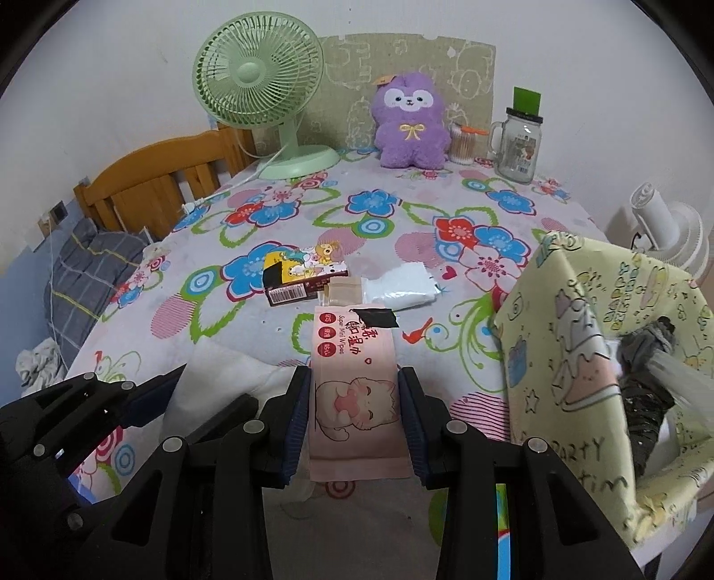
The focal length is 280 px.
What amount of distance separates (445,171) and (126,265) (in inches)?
36.55

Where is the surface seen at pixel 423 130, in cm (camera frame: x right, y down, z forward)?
(12.1, -30.7, 40.2)

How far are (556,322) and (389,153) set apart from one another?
431 mm

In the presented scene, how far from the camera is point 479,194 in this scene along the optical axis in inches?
14.53

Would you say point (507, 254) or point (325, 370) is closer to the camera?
point (325, 370)

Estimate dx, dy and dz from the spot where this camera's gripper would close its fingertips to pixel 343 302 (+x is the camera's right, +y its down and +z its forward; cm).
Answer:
(-0.9, -3.9, 6.1)

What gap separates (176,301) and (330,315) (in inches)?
8.22

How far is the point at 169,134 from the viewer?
539 mm

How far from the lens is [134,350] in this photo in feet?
0.688

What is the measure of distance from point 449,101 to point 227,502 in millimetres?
666

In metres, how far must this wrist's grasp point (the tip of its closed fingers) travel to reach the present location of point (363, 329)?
0.026

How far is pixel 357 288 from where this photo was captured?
8.53 inches

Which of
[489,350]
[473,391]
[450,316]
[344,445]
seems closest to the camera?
[344,445]

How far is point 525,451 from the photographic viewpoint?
6.2 centimetres

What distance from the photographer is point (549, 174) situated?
19.15 inches

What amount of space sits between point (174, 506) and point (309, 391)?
0.076 m

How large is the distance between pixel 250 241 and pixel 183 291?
0.104 meters

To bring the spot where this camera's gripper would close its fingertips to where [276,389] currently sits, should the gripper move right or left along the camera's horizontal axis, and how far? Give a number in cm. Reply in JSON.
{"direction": "left", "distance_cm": 4.2}

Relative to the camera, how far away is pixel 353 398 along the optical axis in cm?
11.1

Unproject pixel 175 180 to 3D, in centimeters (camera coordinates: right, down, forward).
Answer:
(-55.0, -38.4, 64.5)

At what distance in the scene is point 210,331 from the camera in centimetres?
22.2

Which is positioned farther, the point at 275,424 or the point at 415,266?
the point at 415,266

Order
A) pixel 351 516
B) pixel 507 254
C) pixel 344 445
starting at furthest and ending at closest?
pixel 507 254, pixel 351 516, pixel 344 445

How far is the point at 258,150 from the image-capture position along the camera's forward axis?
593mm

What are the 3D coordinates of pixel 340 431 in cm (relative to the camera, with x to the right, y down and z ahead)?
(-0.6, 5.1, 10.3)

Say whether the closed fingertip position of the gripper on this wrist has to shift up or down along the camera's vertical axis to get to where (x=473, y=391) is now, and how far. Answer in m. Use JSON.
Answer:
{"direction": "down", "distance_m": 0.022}

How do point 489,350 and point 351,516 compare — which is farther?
point 489,350
